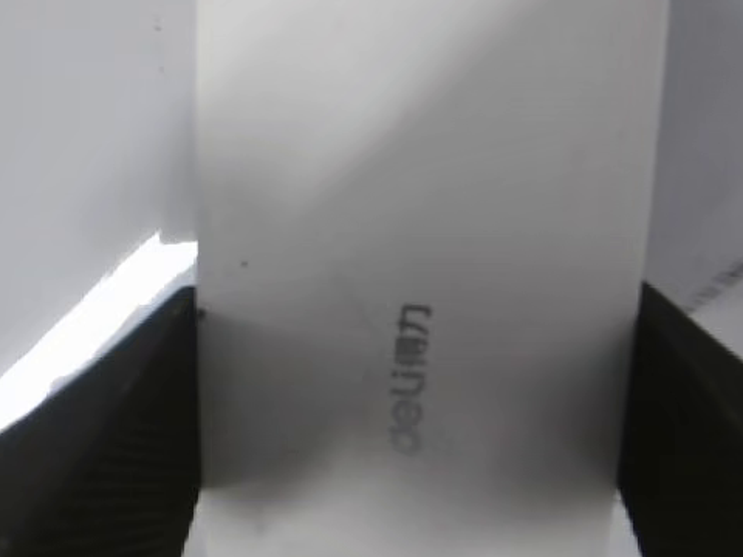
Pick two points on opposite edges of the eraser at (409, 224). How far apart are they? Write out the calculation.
Real span: about 5.9 cm
Opposite edges: (198, 224), (647, 224)
Span in the image = 647 - 198 = 449 px
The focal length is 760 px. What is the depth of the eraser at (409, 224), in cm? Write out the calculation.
Depth = focal length * real span / span in the image = 760 * 5.9 / 449 = 10.0 cm
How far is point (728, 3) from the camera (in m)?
0.141
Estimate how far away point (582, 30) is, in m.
0.095
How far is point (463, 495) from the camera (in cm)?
10.5
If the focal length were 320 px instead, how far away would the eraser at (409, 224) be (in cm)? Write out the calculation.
Depth = focal length * real span / span in the image = 320 * 5.9 / 449 = 4.2 cm
